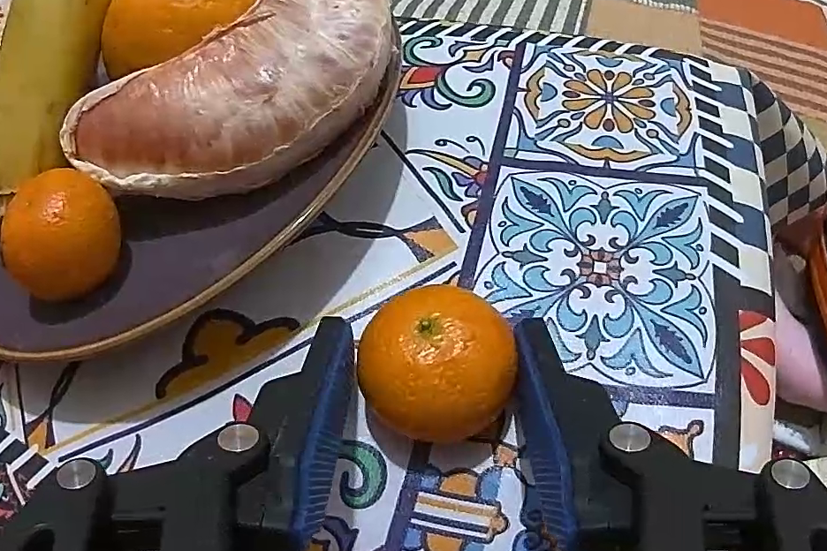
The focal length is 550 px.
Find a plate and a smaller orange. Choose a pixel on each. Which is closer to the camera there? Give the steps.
Plate: pixel (28, 325), depth ~ 12.2 cm
Smaller orange: pixel (436, 362), depth ~ 10.0 cm
Depths: 10.0 < 12.2
Closer to the camera: smaller orange
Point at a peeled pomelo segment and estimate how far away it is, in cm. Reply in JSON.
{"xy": [240, 86], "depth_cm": 13.6}
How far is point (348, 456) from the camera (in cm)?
11.6
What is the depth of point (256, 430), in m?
0.077
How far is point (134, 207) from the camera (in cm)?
15.9
